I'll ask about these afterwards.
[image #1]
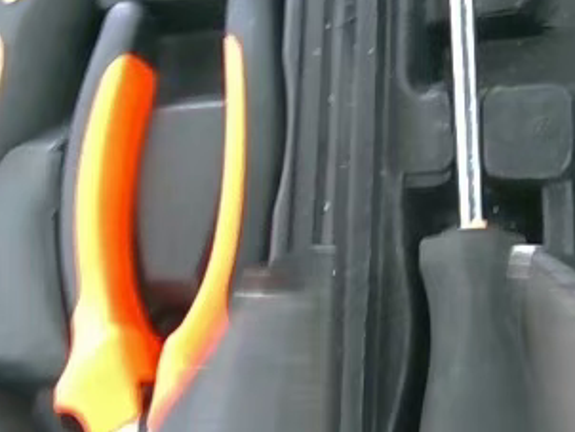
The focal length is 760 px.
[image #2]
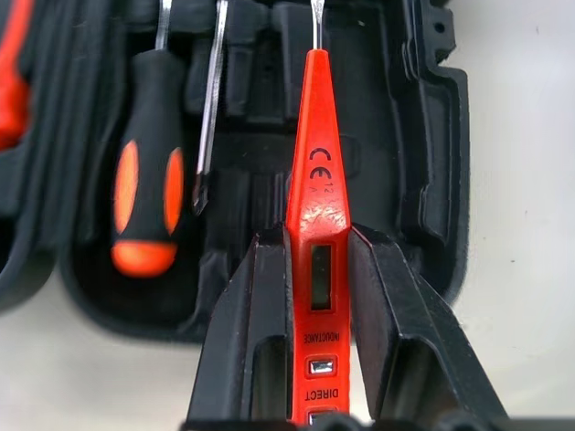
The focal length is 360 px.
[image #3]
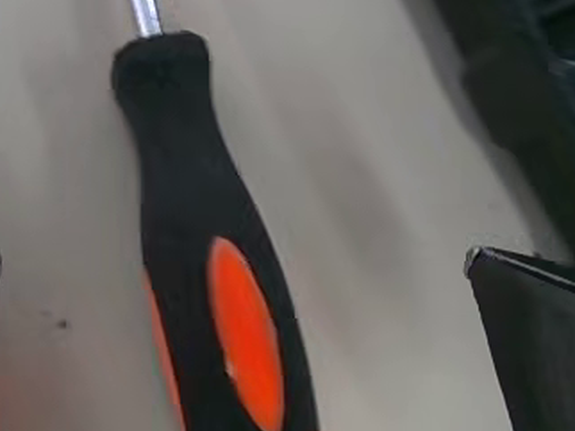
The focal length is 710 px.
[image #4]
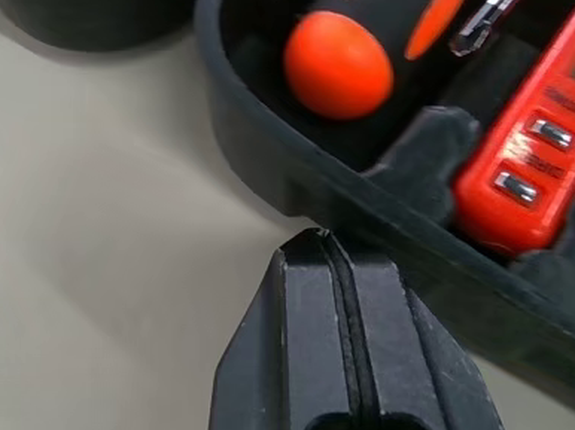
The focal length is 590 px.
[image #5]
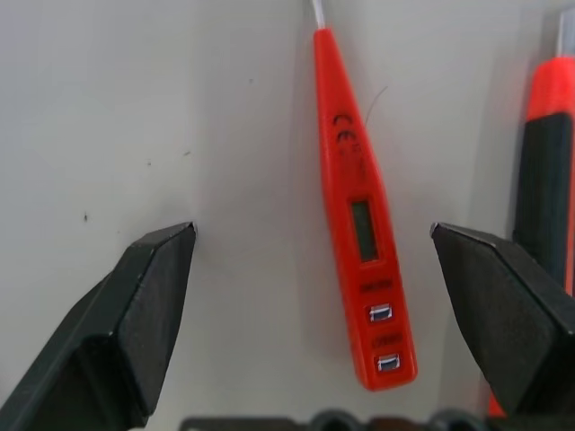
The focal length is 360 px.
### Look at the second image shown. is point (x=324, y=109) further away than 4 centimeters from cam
yes

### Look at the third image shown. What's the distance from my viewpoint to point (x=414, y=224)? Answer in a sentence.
Its depth is about 14.4 centimeters.

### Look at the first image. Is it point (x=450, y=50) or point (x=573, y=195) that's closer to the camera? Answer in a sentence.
Point (x=573, y=195) sits closer.

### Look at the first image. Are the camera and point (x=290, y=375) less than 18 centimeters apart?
yes

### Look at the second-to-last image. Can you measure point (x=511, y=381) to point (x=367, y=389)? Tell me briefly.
Looks like 5.3 centimeters.

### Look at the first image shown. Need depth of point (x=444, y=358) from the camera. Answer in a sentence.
Its depth is about 13.4 centimeters.

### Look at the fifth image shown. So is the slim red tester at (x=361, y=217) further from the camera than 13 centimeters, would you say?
no

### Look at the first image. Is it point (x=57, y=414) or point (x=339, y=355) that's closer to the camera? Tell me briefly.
Closer: point (x=339, y=355)

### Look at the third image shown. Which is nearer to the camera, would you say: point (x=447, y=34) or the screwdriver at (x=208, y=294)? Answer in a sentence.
Pretty sure it's the screwdriver at (x=208, y=294).

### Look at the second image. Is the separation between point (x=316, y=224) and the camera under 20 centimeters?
yes

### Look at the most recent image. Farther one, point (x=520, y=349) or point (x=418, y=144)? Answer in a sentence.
Point (x=418, y=144) is further away.

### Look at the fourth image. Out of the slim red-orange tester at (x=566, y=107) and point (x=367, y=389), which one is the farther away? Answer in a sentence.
The slim red-orange tester at (x=566, y=107) is deeper.

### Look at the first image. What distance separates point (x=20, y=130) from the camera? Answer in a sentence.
Point (x=20, y=130) sits about 18.5 centimeters away.

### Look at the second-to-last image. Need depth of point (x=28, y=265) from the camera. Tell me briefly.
Approximately 10.4 centimeters.

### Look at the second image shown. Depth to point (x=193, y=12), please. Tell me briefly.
About 14.1 centimeters.

